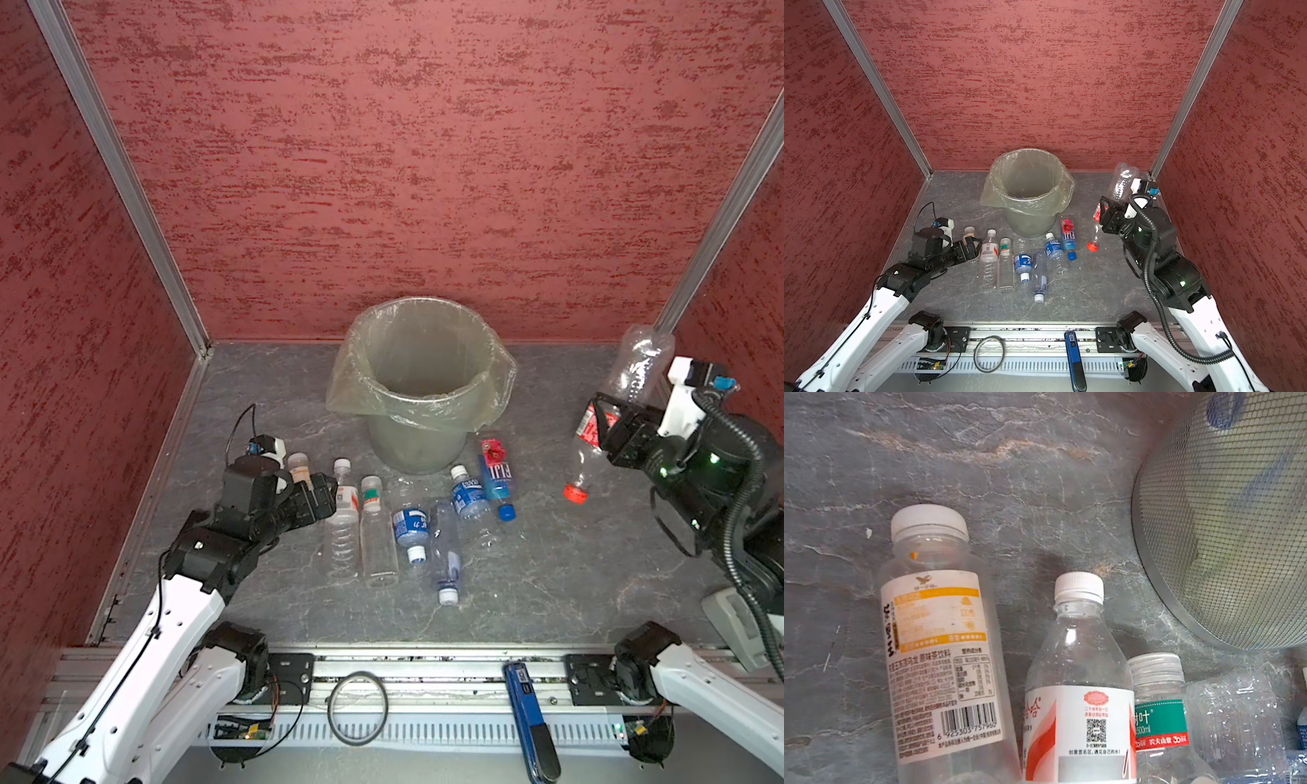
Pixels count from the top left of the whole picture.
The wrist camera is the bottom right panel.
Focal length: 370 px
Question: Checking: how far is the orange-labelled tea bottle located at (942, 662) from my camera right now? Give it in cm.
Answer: Approx. 18.8 cm.

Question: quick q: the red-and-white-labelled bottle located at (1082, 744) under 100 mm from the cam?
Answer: No.

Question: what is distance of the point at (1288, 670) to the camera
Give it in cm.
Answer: Approx. 32.7 cm.

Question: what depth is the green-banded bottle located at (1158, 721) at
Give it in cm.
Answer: Approx. 22.3 cm.

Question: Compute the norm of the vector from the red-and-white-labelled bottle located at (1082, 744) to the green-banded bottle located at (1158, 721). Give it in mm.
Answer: Approx. 63 mm.

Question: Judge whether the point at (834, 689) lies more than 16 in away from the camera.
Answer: No.

